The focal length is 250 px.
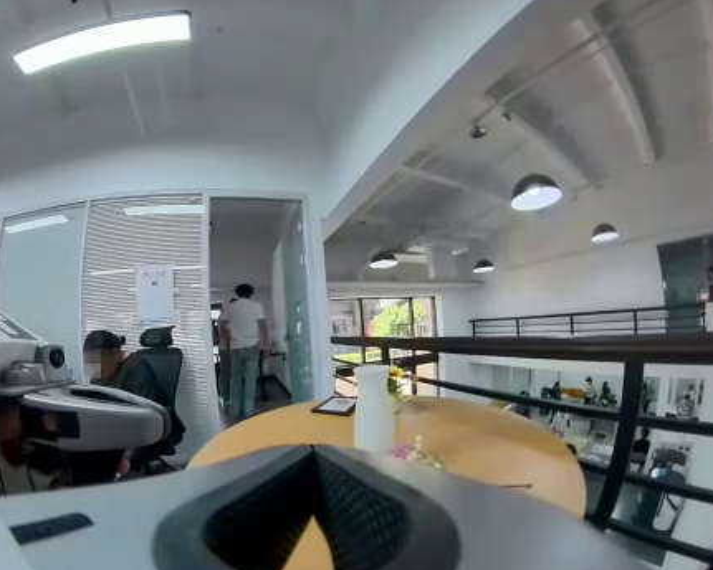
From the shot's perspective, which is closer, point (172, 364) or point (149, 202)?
point (172, 364)

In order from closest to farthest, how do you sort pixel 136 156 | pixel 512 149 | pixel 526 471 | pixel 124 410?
pixel 124 410 → pixel 526 471 → pixel 136 156 → pixel 512 149

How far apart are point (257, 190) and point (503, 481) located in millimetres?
2322

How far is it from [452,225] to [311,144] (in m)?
4.017

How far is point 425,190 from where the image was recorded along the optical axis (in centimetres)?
420.9

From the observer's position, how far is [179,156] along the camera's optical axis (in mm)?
1728

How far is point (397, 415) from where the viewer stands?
0.760 m

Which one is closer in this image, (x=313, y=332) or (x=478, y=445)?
(x=478, y=445)

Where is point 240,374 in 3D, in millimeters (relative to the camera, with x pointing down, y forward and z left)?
(1023, 2552, 1333)

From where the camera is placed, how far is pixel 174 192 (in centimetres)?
167.5

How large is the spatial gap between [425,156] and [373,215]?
157.8 cm

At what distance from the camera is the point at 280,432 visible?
626mm

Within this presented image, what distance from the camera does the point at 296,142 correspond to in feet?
7.360

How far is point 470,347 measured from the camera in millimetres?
973

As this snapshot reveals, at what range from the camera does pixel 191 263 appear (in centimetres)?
168.0

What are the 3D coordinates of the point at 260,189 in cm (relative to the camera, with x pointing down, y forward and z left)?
(-85.4, 202.5, 80.1)

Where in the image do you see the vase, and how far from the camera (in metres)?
(373, 410), 0.444 metres

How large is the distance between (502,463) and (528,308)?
6.119 meters
